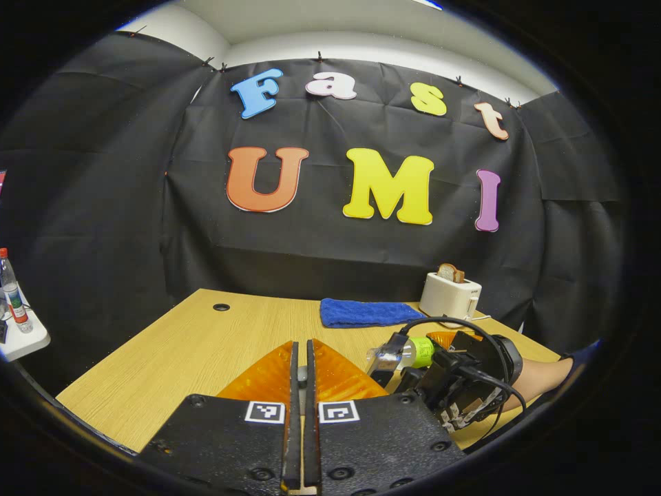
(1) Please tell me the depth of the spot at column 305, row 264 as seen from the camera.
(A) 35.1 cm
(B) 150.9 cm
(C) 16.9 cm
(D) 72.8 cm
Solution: D
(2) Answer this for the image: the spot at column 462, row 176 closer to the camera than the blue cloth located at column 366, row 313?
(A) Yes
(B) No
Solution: B
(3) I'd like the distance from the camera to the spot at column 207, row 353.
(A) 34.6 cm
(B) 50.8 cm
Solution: A
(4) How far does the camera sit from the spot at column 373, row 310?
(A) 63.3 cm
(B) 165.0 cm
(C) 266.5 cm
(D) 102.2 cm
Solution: A
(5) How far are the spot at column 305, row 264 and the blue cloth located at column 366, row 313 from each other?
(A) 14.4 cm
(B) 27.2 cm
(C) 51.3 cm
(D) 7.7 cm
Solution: B
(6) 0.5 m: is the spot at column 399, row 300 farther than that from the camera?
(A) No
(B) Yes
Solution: B
